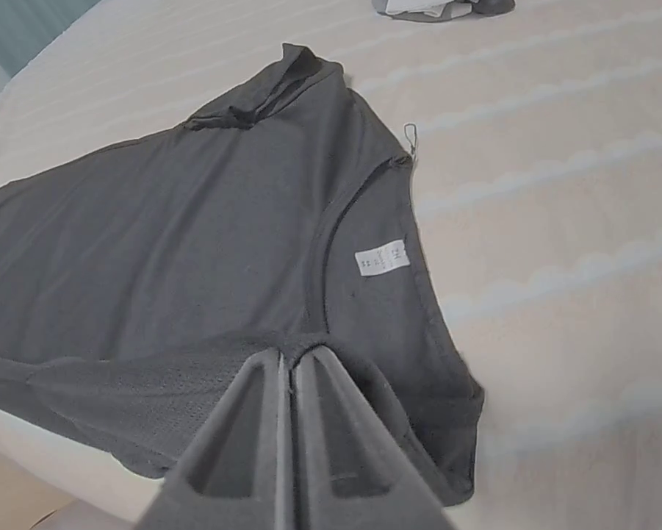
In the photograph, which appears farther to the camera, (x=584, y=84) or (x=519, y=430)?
(x=584, y=84)

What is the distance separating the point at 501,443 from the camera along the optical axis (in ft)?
0.603

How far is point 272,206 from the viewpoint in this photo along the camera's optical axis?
0.294 m

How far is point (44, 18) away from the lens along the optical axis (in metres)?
1.531

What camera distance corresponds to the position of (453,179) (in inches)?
10.52

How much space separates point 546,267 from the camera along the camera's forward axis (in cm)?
21.8

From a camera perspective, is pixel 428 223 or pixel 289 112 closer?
pixel 428 223

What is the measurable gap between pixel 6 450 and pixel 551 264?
415mm

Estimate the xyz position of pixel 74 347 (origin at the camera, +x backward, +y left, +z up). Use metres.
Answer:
(-0.261, 0.191, -0.074)

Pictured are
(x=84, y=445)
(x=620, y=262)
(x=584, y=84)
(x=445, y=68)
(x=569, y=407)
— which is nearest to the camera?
(x=569, y=407)

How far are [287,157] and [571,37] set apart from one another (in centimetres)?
30.0

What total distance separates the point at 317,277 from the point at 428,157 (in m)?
0.124

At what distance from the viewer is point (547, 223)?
0.229 m

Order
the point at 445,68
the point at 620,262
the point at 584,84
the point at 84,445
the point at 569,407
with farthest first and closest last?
the point at 445,68 > the point at 584,84 > the point at 84,445 > the point at 620,262 > the point at 569,407

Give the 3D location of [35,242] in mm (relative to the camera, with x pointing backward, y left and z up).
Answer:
(-359, 329, 6)

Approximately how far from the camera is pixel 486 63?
1.027 feet

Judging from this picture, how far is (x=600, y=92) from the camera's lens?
26.0cm

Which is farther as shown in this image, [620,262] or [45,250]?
[45,250]

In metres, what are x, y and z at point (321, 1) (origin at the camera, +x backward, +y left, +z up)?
(-0.478, 0.005, 0.387)

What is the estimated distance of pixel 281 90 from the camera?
345 millimetres

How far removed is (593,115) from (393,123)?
163 mm

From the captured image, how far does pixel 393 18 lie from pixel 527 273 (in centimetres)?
34.5

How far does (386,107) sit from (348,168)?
78mm
